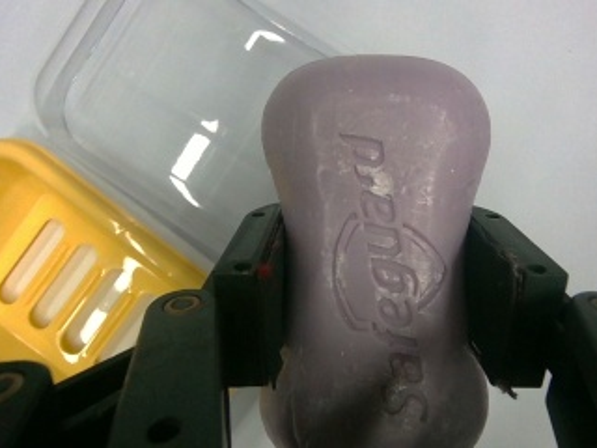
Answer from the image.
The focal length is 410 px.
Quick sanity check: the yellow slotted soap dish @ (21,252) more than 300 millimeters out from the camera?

No

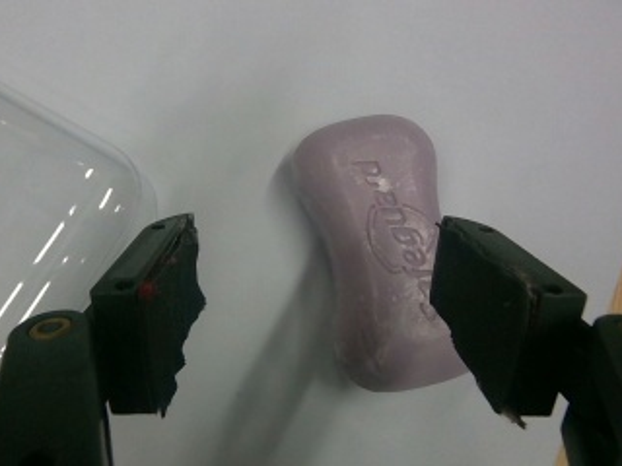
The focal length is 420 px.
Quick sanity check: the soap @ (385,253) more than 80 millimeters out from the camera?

Yes

